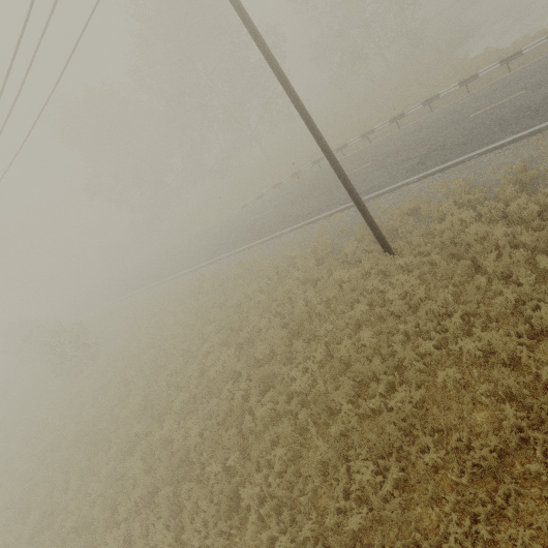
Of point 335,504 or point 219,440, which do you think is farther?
point 219,440

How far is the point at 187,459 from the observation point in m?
10.5

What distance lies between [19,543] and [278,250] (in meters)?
15.4

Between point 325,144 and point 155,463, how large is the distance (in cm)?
1149

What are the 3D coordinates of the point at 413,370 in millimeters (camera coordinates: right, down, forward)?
(3347, 2291, 7902)

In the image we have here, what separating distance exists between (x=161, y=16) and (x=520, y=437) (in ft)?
111

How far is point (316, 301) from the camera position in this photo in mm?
12206

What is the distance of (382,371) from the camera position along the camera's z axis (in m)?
8.24

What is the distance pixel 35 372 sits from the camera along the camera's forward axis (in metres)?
29.4

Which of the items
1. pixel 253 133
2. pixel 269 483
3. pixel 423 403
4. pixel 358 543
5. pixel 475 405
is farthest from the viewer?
pixel 253 133

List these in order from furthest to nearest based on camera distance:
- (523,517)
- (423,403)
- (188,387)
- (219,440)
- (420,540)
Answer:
1. (188,387)
2. (219,440)
3. (423,403)
4. (420,540)
5. (523,517)

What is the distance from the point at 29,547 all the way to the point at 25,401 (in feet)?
50.2

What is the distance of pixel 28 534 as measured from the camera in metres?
12.8

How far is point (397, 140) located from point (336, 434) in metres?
16.5

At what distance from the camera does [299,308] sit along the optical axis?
39.5 feet

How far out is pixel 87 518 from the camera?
11399 mm

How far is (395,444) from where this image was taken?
6.82 metres

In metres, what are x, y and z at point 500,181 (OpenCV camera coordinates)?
(7.56, -3.09, 10.45)

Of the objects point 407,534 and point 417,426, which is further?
point 417,426

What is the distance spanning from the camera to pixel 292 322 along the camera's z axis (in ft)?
41.7

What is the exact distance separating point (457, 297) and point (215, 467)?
26.2ft

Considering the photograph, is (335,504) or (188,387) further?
(188,387)
